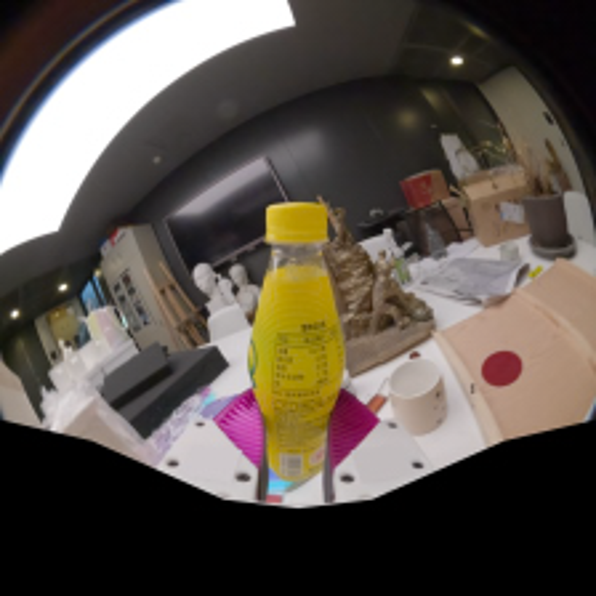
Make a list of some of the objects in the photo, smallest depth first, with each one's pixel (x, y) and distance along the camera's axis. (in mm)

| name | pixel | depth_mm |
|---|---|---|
| white mug | [416, 387] | 330 |
| brown rock sculpture | [381, 320] | 572 |
| newspaper | [466, 280] | 587 |
| black box | [147, 368] | 751 |
| white plastic bag | [461, 160] | 1587 |
| cardboard box | [427, 187] | 1757 |
| black television | [227, 219] | 2434 |
| white bust statue | [203, 275] | 2469 |
| white bust statue | [248, 296] | 2477 |
| white bust statue | [224, 286] | 2551 |

